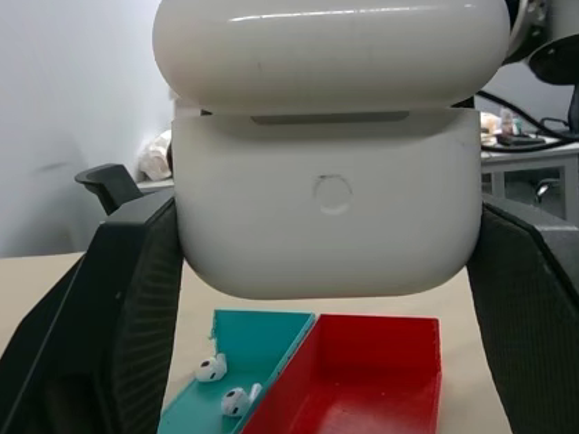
Question: is the case at <329, 148> further away than 4 cm from cam
(yes/no)
Answer: yes

Question: The case at <329, 148> to point <333, 270>, how far? A rough figure will do.
Answer: 2 cm

Question: Estimate how far from the lens point <221, 286> is. A rough figure will do.
Answer: 9 cm

Question: How far off is point <250, 217> from whoever took this picture? A rough figure will do.
Answer: 9 cm

Question: how far away is point <477, 228> from the camera in this shot
A rough figure will do.
Answer: 9 cm

Question: Tell me if point <308, 43> is nearer to the camera than 10 cm. (yes/no)
Answer: yes

Question: Let me know the depth of point <477, 137>. A rough figure will do.
Answer: 9 cm

